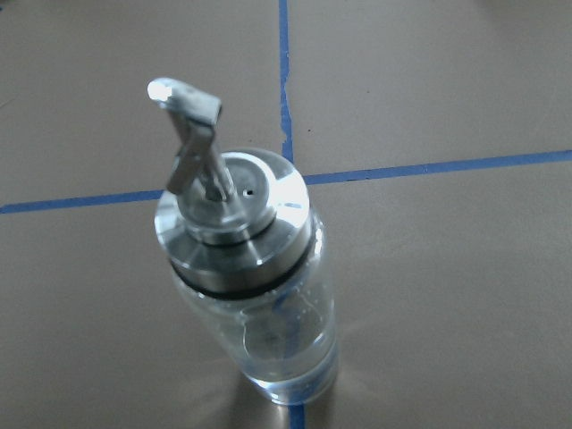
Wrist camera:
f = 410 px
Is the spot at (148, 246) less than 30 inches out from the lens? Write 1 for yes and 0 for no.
1
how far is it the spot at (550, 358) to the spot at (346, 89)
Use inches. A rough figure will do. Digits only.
11
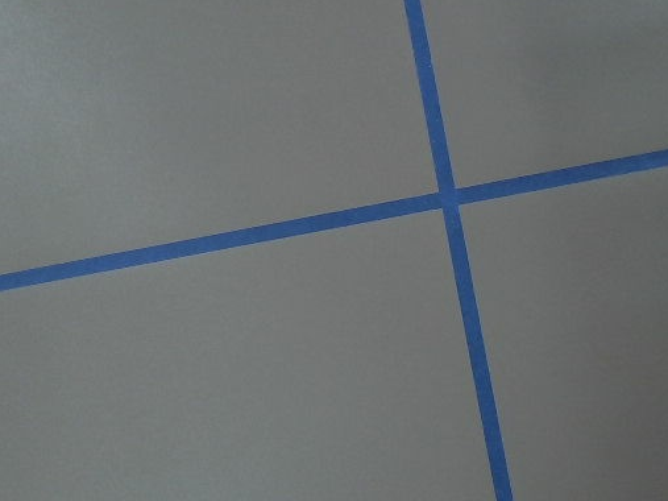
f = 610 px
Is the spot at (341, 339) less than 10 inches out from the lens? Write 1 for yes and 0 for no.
0
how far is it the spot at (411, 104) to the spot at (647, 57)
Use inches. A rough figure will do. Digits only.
6
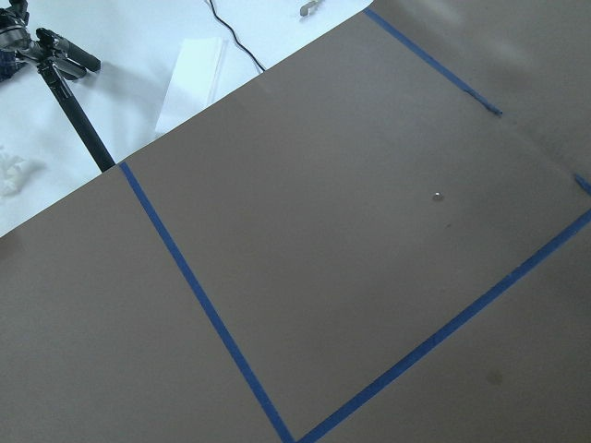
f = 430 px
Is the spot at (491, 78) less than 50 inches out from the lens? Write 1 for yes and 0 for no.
1
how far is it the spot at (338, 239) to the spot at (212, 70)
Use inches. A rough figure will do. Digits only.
17
